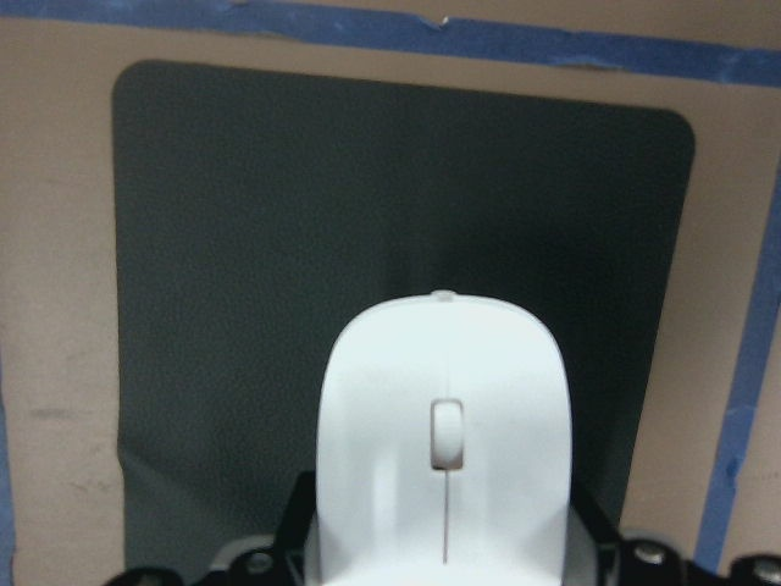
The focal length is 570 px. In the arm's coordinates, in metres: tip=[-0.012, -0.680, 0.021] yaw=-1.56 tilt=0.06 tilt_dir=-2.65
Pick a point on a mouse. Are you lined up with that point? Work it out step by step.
Mouse: pixel (446, 420)
Spot straight below the gripper: (434, 497)
Error right in the picture ≈ -0.001 m
Error up in the picture ≈ 0.034 m
Picture right, in the arm's axes = (cos(yaw), sin(yaw)) = (cos(-1.56), sin(-1.56)) = (0.011, -1.000)
Picture up, in the arm's axes = (-sin(yaw), cos(yaw)) = (1.000, 0.011)
Move = error right × picture right + error up × picture up = -0.001 × (0.011, -1.000) + 0.034 × (1.000, 0.011) = (0.034, 0.001) m
New position = tip + move = (-0.012, -0.680) + (0.034, 0.001) = (0.022, -0.679) m
Length of the move = √(0.034² + 0.001²) = 0.034 m
Lined up (within 0.02 m)? 0.034 ≥ 0.02, so no
